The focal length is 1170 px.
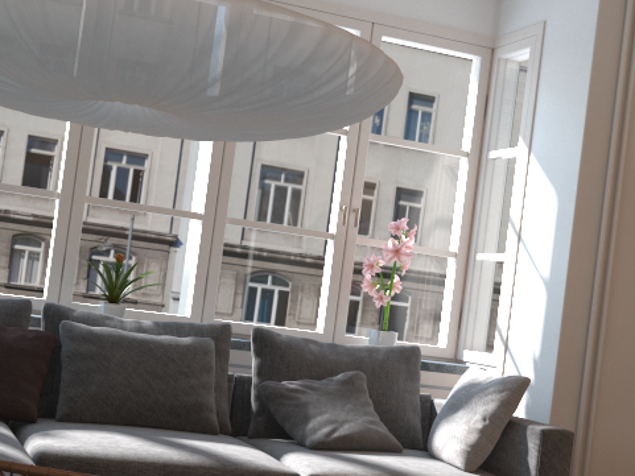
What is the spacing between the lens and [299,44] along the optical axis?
2634mm

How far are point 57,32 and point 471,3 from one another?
3948 millimetres

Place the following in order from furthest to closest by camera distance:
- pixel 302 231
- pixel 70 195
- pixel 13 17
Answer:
pixel 302 231, pixel 70 195, pixel 13 17

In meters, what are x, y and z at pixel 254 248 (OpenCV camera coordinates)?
(-3.04, 0.51, 55.88)

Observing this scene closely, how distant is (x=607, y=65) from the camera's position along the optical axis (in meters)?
5.32

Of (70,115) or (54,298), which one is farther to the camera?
(54,298)

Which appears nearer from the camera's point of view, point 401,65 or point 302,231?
point 302,231

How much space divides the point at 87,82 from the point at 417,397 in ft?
9.63

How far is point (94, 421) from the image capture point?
179 inches

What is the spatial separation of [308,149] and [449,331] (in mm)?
50405

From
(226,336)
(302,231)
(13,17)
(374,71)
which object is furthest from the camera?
(302,231)

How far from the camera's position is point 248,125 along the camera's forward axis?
3.08 m

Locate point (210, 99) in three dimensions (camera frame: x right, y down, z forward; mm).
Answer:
(-257, -333, 2807)

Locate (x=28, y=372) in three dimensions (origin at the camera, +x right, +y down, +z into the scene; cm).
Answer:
(-112, 52, 450)

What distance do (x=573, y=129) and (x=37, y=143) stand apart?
5591 centimetres

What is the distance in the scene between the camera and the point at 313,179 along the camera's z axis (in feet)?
184

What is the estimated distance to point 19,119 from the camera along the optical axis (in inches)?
2323

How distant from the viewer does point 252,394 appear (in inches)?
198

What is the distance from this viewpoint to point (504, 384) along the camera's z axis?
15.5 ft

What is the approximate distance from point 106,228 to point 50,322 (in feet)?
179

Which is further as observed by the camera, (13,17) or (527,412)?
(527,412)

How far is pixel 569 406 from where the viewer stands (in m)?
5.22

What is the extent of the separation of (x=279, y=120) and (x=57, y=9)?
2.37ft
